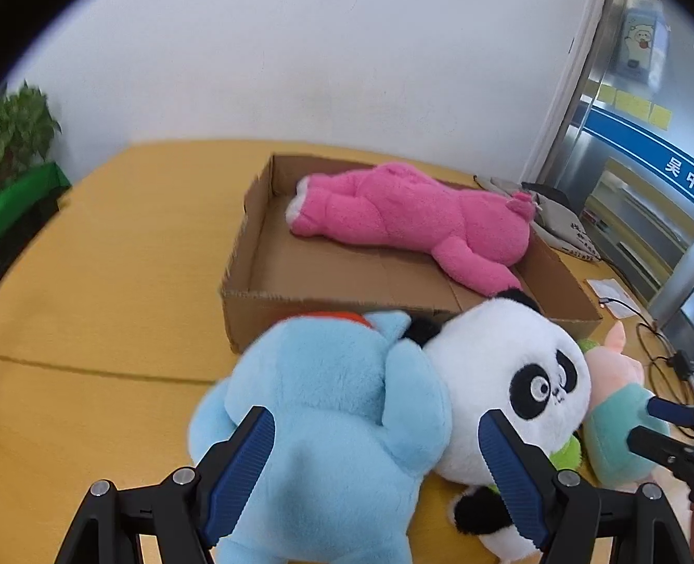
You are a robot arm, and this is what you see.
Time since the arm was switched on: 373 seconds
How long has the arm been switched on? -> The arm has been switched on for 373 seconds.
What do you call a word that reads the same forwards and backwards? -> A word that reads the same forwards and backwards is called a palindrome.
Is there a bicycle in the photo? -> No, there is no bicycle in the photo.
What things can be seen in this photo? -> There are several plush toys, an open cardboard box, a wooden table, a leafy plant, some cables and black gripper fingers.
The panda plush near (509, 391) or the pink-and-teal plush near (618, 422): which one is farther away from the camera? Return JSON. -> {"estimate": "pink-and-teal plush"}
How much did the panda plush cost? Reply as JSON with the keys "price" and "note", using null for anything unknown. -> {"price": null, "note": "The photo does not show what the panda plush cost, so I can't tell."}
